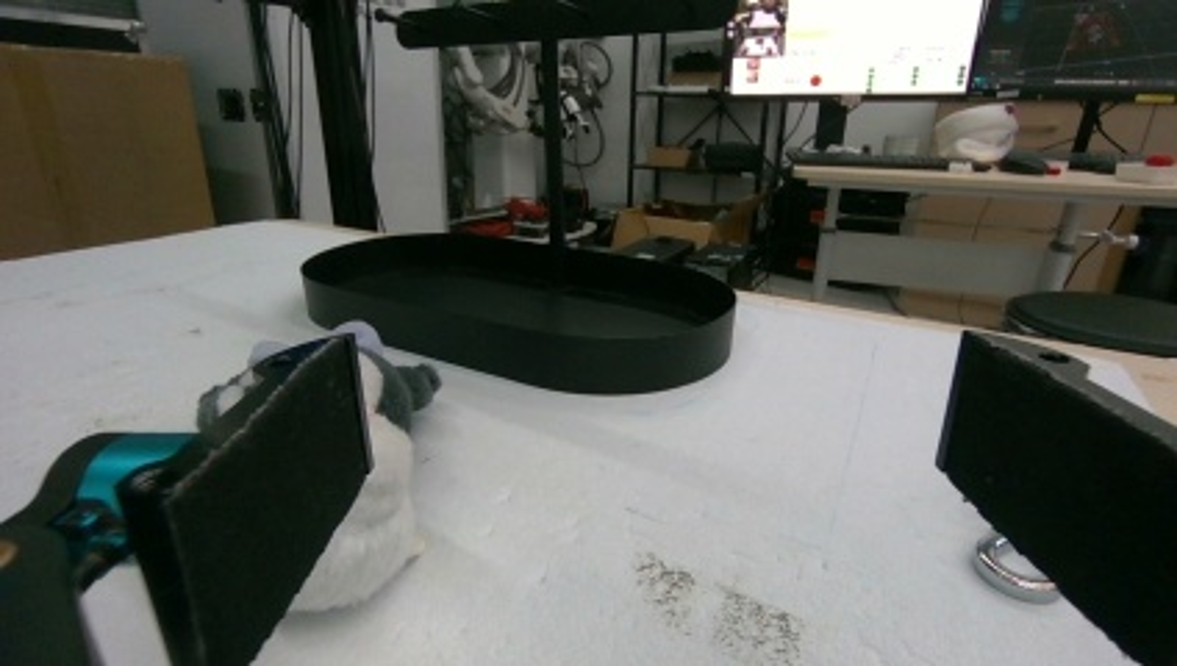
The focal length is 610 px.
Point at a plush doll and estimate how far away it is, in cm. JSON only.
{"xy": [373, 548], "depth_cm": 15.6}
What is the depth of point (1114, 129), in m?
1.587
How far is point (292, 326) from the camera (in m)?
0.374
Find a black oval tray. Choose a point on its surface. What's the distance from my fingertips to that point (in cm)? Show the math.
Where the fingertips would meet: pixel (635, 367), depth ≈ 11.2 cm
Black oval tray: pixel (556, 317), depth ≈ 39.4 cm
Forward = object depth - fingertip depth = 39.4 - 11.2 = 28.2 cm
Right of the fingertips ≈ -2.9 cm
Down from the fingertips ≈ -1.6 cm
Distance = sqrt(forward^2 + right^2 + down^2) = sqrt(28.2^2 + (-2.9)^2 + (-1.6)^2) = 28.4 cm
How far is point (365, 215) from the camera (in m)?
1.465
